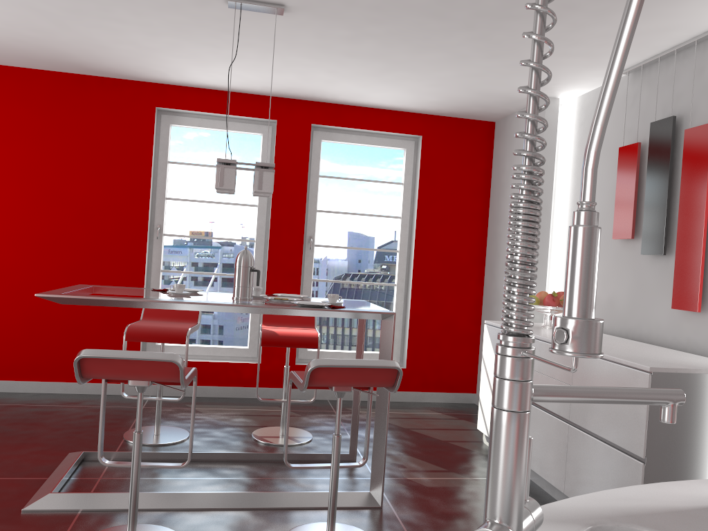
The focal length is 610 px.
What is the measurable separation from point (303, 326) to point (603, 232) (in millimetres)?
2183

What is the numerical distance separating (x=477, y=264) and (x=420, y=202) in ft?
2.57

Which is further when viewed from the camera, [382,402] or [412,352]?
[412,352]

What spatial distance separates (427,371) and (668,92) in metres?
3.02

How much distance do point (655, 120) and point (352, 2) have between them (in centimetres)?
199

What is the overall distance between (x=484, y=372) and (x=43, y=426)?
3.03m

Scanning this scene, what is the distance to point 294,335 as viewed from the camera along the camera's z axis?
4.06 m

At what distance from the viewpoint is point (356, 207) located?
18.2ft

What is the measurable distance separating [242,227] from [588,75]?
2988 mm

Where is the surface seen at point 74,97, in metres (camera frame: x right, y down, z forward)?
(-2.27, -1.36, 4.97)

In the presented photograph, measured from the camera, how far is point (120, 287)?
352 cm

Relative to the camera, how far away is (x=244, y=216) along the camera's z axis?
536 cm

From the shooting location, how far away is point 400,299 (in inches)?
222

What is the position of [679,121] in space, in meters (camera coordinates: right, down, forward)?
(1.88, -0.83, 3.54)

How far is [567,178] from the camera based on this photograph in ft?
15.5

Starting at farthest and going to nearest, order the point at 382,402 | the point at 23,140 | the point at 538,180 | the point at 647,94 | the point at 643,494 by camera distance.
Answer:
the point at 23,140, the point at 647,94, the point at 382,402, the point at 643,494, the point at 538,180

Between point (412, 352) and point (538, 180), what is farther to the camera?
point (412, 352)

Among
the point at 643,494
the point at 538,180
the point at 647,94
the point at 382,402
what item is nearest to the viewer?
the point at 538,180

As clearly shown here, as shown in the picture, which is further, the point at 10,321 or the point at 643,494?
the point at 10,321

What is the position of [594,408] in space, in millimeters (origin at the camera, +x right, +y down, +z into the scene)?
(1184, 703, 3021)

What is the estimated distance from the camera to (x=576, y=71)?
4.08m

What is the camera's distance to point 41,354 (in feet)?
16.3

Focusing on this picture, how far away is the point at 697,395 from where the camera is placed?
2.69 m
